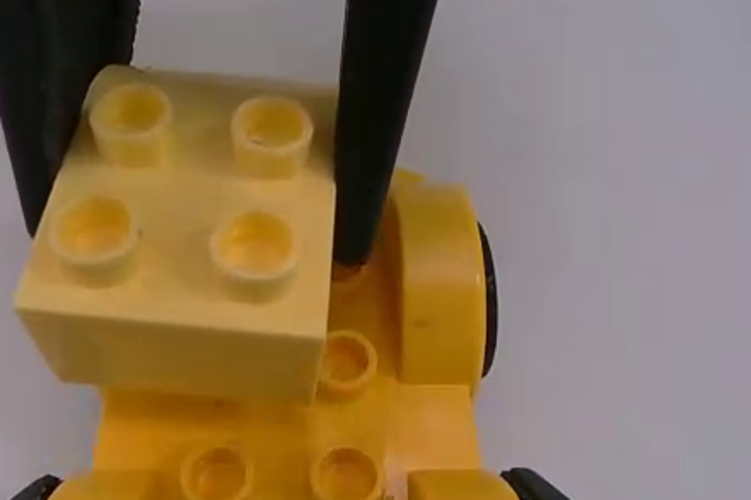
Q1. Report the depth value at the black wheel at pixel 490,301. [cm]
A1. approx. 9.6 cm

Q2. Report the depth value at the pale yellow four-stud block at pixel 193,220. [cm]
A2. approx. 7.5 cm

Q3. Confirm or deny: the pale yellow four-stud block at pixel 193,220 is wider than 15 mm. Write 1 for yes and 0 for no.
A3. 1

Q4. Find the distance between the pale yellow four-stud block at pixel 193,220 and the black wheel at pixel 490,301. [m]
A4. approx. 0.046 m

